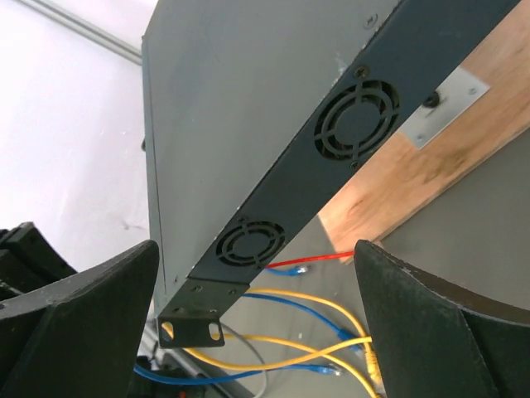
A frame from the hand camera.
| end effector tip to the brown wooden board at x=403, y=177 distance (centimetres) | 32.9 |
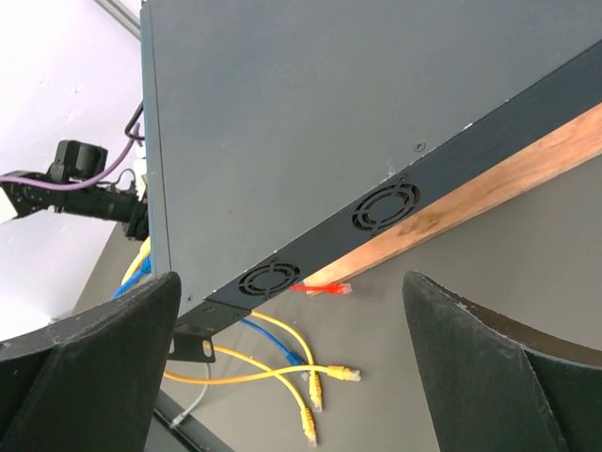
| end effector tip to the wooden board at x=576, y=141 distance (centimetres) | 42.9 |
